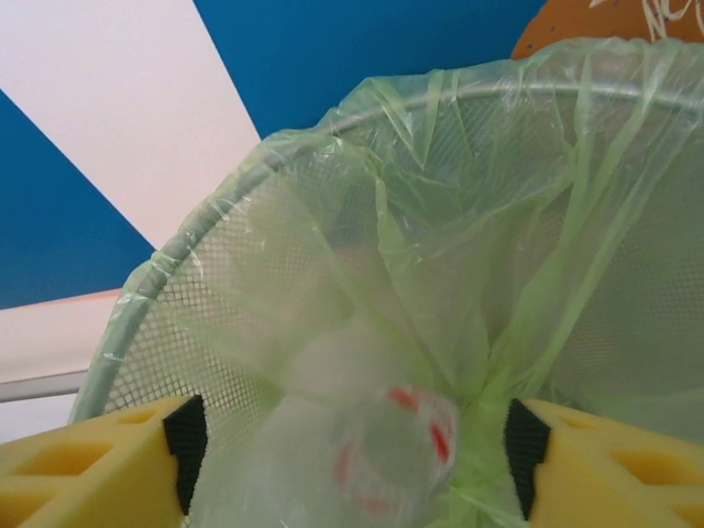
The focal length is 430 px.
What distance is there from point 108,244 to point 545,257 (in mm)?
312

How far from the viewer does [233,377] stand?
210mm

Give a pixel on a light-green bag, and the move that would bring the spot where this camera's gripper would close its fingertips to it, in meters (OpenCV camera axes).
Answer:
[462,220], offset (0.058, -0.056, 0.133)

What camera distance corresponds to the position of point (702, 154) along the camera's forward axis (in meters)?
0.157

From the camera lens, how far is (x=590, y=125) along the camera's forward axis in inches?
6.93

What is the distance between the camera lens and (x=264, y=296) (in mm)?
209

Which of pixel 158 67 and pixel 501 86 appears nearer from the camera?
pixel 501 86

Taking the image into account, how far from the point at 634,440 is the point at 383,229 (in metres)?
0.167

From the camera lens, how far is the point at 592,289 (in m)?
0.226

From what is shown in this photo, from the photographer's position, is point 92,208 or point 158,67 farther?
point 92,208

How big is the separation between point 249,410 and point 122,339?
0.087 m

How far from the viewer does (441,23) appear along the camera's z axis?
0.213 metres

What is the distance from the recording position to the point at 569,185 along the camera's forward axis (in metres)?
0.197

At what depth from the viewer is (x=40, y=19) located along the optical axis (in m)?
0.204

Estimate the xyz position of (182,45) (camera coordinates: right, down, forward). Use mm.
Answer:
(-85, -110, 217)

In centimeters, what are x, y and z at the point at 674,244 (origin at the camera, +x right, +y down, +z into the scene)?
(13.9, -0.8, 18.3)

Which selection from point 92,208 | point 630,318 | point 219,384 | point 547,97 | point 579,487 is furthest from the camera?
point 92,208

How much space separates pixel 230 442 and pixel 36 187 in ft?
0.720
